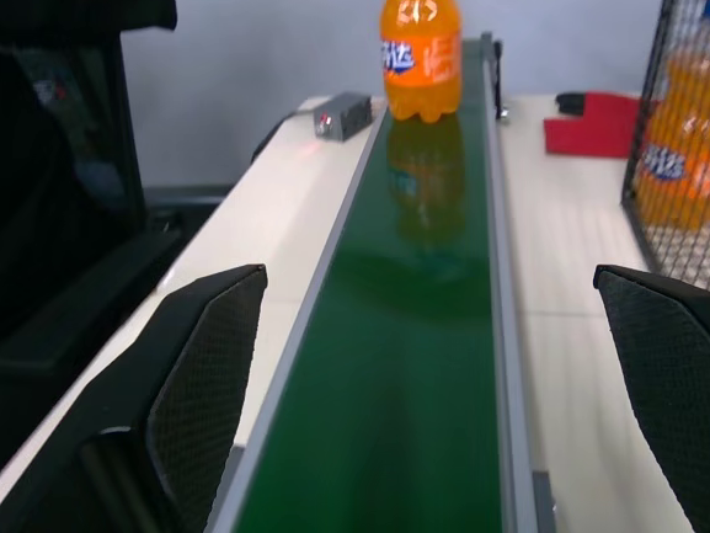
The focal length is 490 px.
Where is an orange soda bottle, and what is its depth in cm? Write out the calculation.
Pixel: (420, 27)
Edges: (380, 34), (460, 32)
Apparent size = √((460 - 380)² + (34 - 32)²) = 80 px
Real size ≈ 6.3 cm
Depth = focal length · real size / apparent size = 490 · 6.3 / 80 = 38.6 cm
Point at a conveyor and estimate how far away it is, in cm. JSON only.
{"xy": [412, 373], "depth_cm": 18.1}
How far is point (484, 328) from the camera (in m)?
0.199
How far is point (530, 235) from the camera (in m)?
0.370
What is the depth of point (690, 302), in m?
0.074
